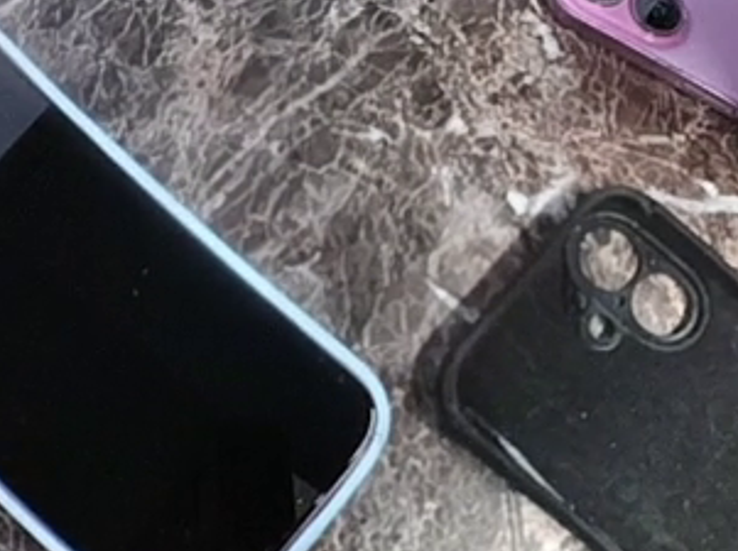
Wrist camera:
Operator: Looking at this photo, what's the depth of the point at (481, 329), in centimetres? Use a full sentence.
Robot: Seen from the camera, the point at (481, 329) lies at a depth of 19.5 centimeters.
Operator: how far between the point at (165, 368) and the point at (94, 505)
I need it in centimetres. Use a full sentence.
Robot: The point at (94, 505) lies at a distance from the point at (165, 368) of about 3.3 centimeters.
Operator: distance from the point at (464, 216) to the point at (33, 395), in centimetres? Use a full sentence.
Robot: Between the point at (464, 216) and the point at (33, 395), the distance is 10.9 centimeters.
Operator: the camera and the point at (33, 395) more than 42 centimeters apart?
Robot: No.
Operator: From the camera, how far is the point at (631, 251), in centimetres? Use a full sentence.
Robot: The distance from the camera to the point at (631, 251) is 20.6 centimeters.
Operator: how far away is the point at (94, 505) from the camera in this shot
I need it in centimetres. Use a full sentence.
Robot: From the lens, the point at (94, 505) is about 16.8 centimeters away.
